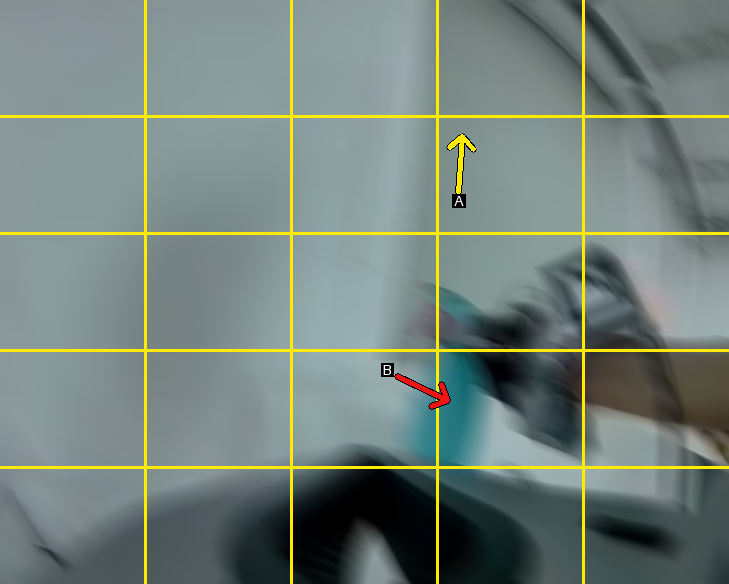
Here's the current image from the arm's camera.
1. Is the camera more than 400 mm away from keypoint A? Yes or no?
Yes
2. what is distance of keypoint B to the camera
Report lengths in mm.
239 mm
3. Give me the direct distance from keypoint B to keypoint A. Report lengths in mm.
780 mm
